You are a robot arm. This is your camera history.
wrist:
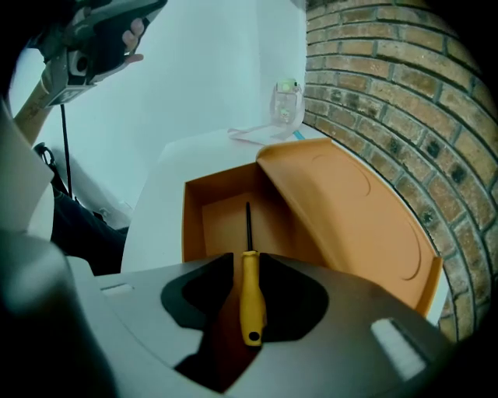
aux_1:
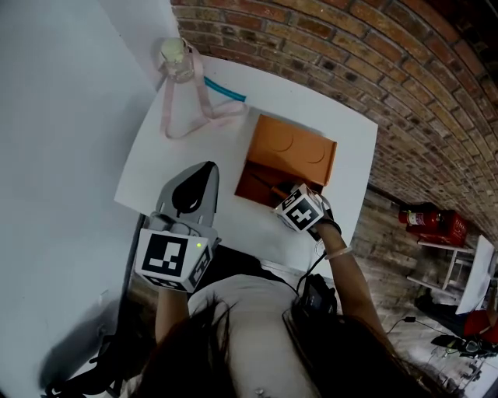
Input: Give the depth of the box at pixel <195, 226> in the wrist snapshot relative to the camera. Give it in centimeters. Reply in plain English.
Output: 13.2 cm from the camera.
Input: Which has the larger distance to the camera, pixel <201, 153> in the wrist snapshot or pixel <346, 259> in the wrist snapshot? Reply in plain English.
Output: Pixel <201, 153> in the wrist snapshot is farther.
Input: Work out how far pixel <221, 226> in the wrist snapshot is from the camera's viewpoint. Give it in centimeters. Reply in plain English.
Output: Roughly 16.1 cm from the viewpoint.
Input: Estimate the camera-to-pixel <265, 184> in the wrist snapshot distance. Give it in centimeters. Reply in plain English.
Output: Maybe 18.9 cm.
